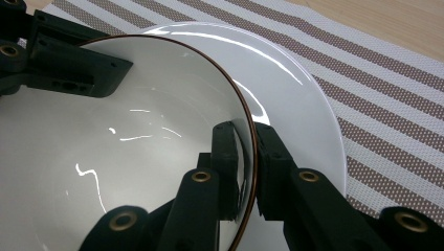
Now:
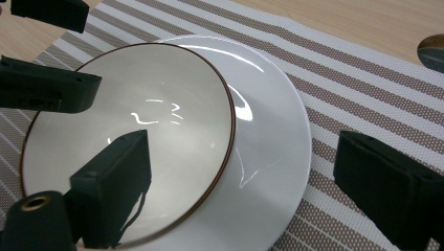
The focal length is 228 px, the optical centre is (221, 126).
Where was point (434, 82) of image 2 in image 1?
out of view
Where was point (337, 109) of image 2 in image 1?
[369, 119]
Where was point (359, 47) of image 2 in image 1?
[391, 46]
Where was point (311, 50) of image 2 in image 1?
[336, 47]
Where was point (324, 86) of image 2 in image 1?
[352, 90]
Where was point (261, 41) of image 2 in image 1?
[277, 33]
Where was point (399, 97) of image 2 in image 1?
[441, 107]
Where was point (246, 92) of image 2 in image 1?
[262, 95]
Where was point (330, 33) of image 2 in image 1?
[356, 28]
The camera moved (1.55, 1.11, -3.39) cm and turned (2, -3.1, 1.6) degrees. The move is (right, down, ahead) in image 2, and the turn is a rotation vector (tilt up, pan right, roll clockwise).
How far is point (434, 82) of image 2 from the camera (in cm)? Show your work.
In image 1: out of view, so can't triangulate
Depth: about 18.4 cm
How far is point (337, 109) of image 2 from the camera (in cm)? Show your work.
In image 1: (369, 119)
Lens distortion: small
With the camera's turn undone = (369, 119) rotated by (-2, 3.1, -1.6) degrees = (387, 122)
Parallax in x = 387 - 337 = 50 px
Pixels from centre = 387 - 221 = 166 px
Depth = (focal length * move right - pixels from centre * move ahead) / parallax = (228 * 1.55 - 166 * (-3.39)) / 50 = (353.4 - (-562.74)) / 50 = 916.14 / 50 = 18.3 cm
